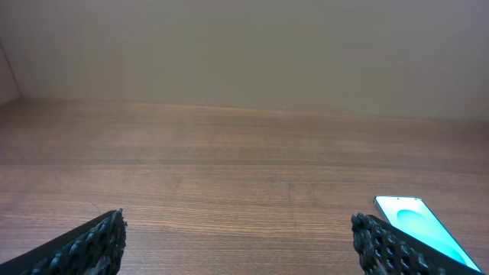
[request] The phone @ column 405, row 211 within 20cm of the fingers' ends? Reply YES or NO.
[reply] NO
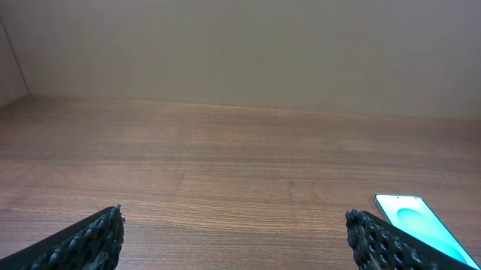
[request] The phone @ column 404, row 209 within 50cm of the fingers' ends? Reply YES or NO.
[reply] YES
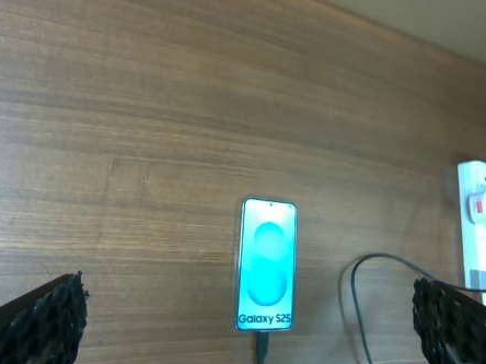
[request] The phone @ column 269, row 215 within 14cm of the fingers' ends? Reply YES or NO.
[reply] NO
